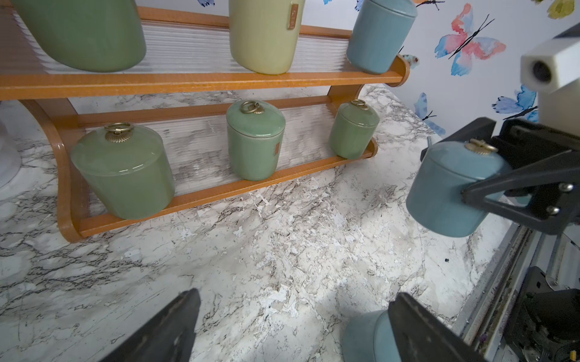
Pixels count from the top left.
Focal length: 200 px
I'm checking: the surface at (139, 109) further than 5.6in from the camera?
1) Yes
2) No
1
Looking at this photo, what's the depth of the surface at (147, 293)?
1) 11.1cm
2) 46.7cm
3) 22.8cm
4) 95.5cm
3
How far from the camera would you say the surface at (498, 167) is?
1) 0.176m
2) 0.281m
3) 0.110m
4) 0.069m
1
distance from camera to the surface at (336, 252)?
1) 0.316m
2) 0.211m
1
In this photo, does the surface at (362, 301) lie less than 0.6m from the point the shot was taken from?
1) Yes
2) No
1
